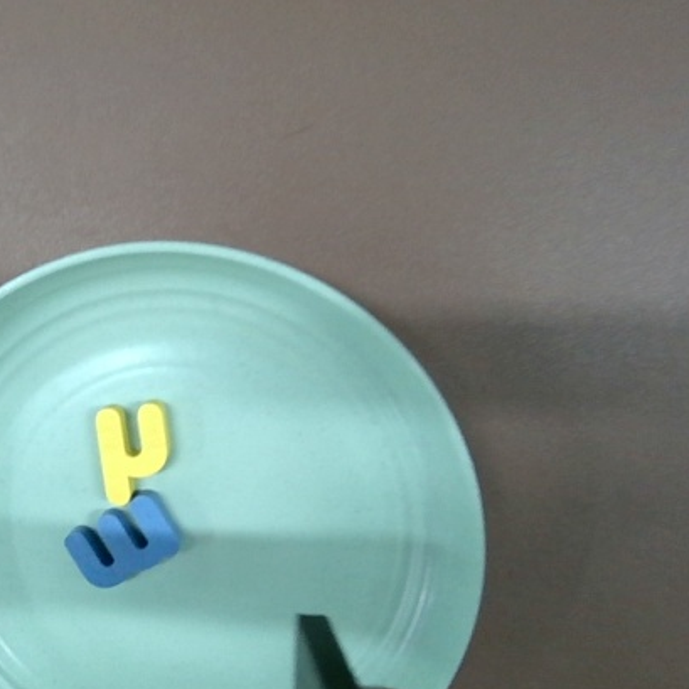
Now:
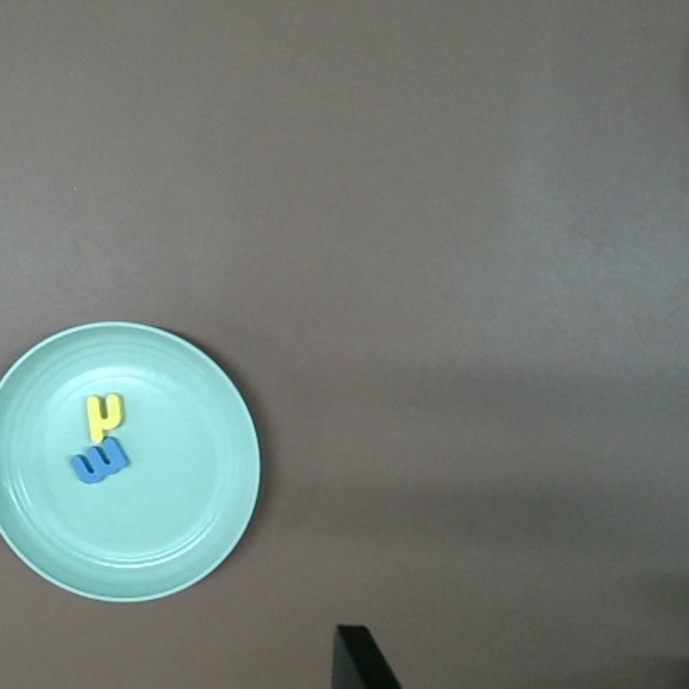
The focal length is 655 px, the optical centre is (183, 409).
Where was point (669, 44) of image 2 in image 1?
out of view
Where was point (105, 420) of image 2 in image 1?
[134, 457]
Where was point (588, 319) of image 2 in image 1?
out of view
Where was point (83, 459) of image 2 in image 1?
[90, 536]
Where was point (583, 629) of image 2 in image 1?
out of view
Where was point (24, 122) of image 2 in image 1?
out of view
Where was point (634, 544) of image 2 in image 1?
out of view
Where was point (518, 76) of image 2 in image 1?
out of view
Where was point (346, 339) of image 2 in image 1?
[656, 276]
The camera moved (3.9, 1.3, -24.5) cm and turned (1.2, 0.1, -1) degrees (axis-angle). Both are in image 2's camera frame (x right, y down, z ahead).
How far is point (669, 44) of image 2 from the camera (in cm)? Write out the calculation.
In image 1: out of view, so can't triangulate
Estimated depth: about 40.8 cm
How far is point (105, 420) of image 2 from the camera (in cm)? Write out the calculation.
In image 1: (134, 457)
Lens distortion: small
With the camera's turn undone = (134, 457) rotated by (-1.2, -0.1, 1) degrees = (132, 470)
Disparity in y = 470 - 420 = 50 px
Pixels from centre = 470 - 409 = 61 px
Depth = (focal length * move down - pixels from centre * move ahead) / disparity = (655 * 1.3 - 61 * (-24.5)) / 50 = (851.5 - (-1494.5)) / 50 = 2346 / 50 = 46.9 cm
